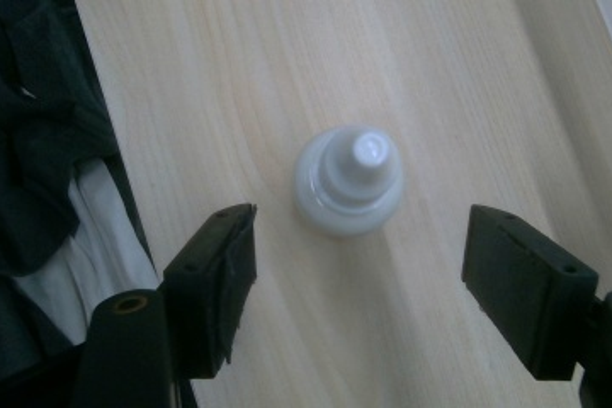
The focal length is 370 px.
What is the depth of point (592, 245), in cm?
14.9
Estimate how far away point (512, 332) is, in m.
0.080
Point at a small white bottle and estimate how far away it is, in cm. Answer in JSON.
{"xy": [347, 174], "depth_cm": 14.3}
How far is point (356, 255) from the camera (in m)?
0.144
